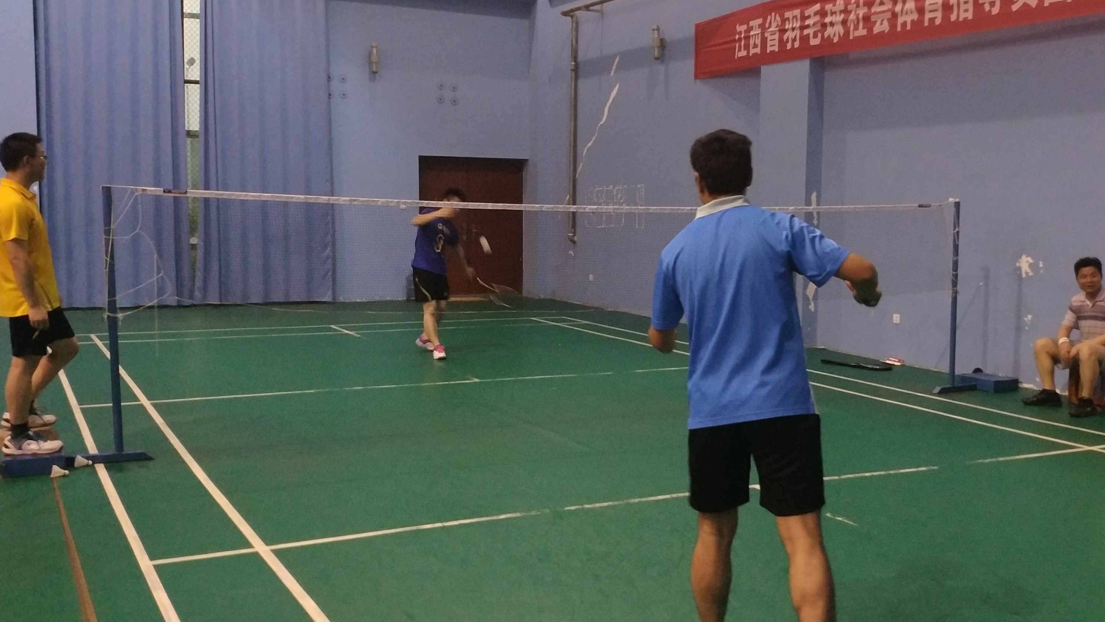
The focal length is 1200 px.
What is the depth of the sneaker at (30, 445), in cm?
650.2
